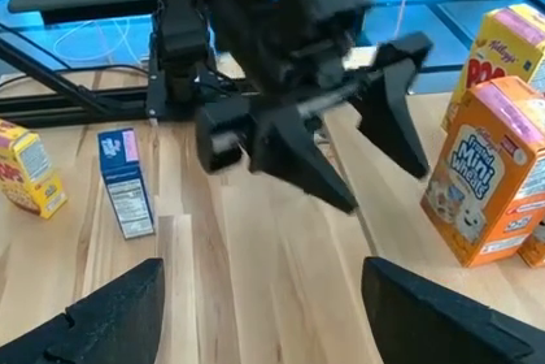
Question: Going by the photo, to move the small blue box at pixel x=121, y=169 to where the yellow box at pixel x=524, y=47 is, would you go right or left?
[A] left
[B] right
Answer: B

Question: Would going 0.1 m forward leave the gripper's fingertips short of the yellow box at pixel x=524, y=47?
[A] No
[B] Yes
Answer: B

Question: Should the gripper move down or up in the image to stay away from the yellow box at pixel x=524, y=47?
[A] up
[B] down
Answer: B

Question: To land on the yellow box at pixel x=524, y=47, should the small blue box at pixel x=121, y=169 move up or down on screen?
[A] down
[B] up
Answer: B

